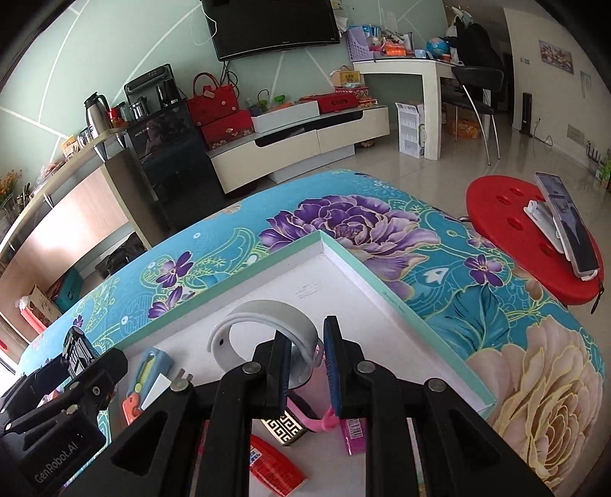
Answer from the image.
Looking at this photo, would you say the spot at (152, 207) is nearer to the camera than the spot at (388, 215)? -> no
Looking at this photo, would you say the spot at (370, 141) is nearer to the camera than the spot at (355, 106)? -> no
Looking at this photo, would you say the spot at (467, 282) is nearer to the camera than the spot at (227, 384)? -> no
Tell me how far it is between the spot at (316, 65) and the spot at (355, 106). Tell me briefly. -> Just about 475 millimetres.
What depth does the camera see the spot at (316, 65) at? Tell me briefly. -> About 1303 millimetres from the camera.
